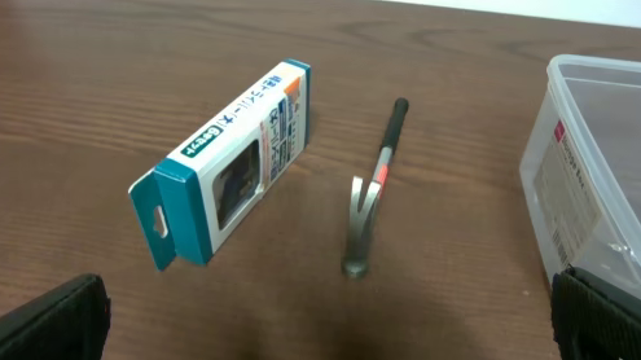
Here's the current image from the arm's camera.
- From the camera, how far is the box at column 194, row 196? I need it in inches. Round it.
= 9
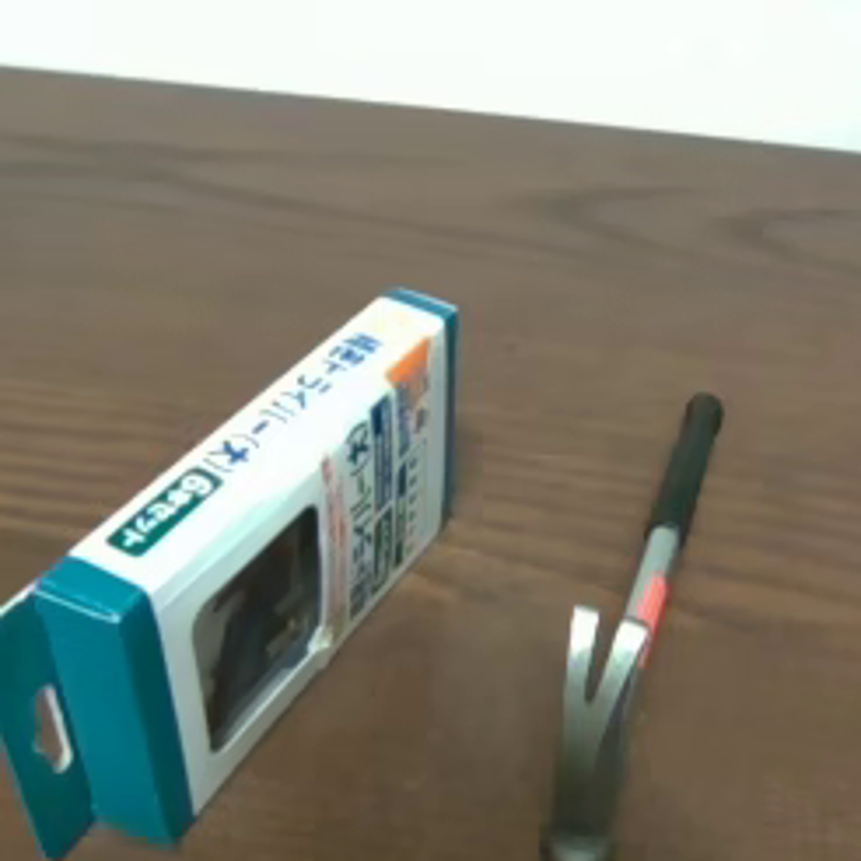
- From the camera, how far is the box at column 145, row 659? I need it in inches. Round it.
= 9
